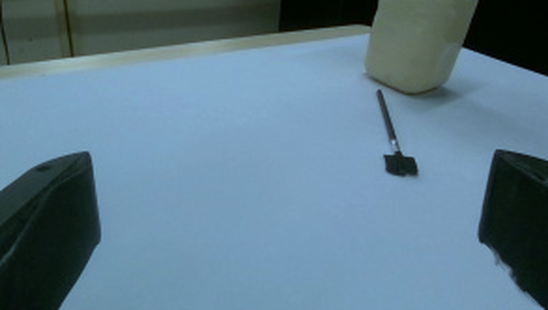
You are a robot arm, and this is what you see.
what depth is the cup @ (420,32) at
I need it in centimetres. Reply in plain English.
The cup @ (420,32) sits about 42.7 centimeters away.
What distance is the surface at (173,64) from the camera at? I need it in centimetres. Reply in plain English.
45.8 centimeters.
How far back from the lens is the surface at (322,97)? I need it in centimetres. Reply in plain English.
The surface at (322,97) sits about 43.4 centimeters away.
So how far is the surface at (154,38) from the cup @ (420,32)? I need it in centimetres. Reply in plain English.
Roughly 135.8 centimeters in a straight line.
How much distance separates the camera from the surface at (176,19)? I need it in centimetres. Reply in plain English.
About 160.4 centimeters.
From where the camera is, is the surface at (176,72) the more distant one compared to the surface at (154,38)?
No
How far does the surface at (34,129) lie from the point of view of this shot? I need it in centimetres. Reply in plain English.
The surface at (34,129) sits about 31.0 centimeters away.
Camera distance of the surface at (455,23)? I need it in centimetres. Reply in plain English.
About 42.8 centimeters from the camera.
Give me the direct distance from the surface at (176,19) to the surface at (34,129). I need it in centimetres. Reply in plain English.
Looks like 141.3 centimeters.
